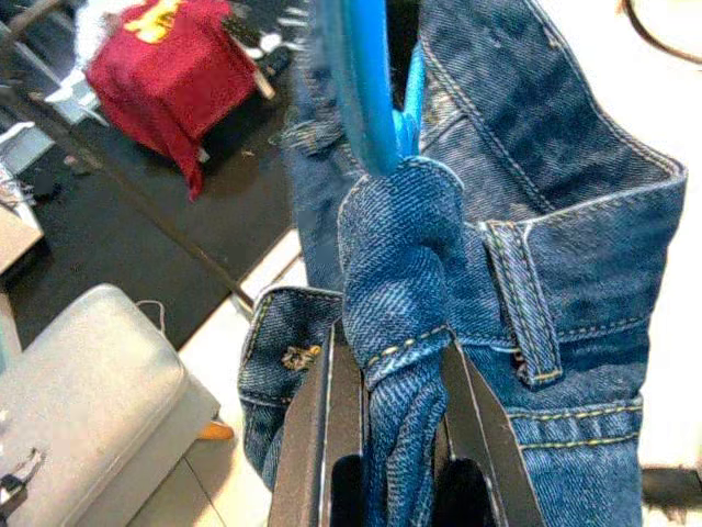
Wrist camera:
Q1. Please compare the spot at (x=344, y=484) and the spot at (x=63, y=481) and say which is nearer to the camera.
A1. spot at (x=344, y=484)

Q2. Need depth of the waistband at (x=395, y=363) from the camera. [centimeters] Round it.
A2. 8

